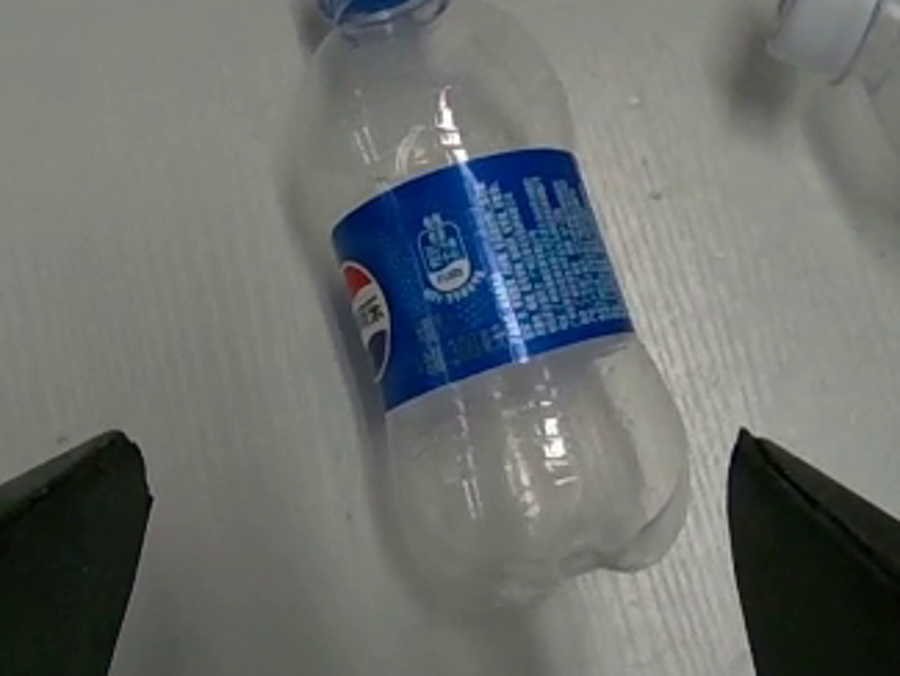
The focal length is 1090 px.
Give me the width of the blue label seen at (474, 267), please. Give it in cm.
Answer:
5.4 cm
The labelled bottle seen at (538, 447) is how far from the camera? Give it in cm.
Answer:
21.9 cm
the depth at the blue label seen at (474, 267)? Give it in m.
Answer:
0.212 m
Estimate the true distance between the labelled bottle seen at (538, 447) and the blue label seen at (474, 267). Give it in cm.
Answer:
3.9 cm
